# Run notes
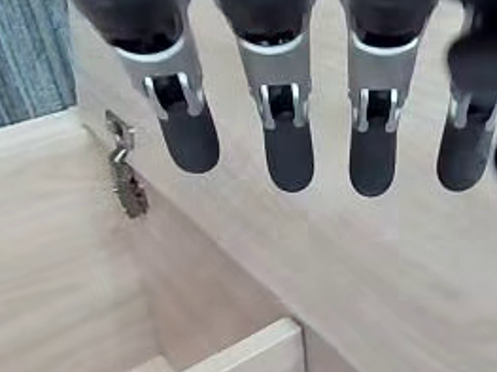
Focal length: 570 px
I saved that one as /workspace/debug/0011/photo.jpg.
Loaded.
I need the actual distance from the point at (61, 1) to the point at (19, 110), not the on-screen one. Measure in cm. 12 cm
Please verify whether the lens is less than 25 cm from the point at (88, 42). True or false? false
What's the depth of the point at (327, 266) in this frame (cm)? 35 cm
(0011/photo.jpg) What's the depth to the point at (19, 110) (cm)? 70 cm
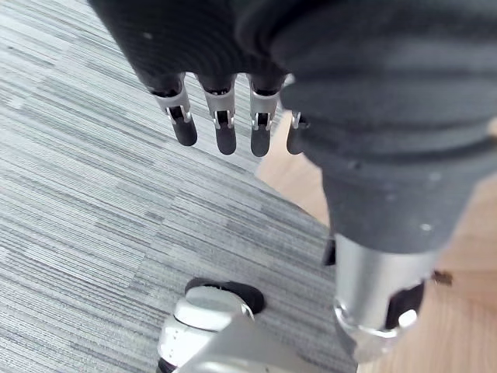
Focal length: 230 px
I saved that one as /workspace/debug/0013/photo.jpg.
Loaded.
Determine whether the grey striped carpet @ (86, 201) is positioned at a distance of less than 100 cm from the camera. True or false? true
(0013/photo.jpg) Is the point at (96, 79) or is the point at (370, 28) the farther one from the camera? the point at (96, 79)
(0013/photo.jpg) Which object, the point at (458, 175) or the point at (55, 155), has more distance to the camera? the point at (55, 155)
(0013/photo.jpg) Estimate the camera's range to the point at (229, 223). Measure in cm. 63 cm
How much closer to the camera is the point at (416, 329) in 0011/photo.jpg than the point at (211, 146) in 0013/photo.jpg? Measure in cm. 39 cm
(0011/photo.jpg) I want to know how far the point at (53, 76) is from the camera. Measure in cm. 71 cm
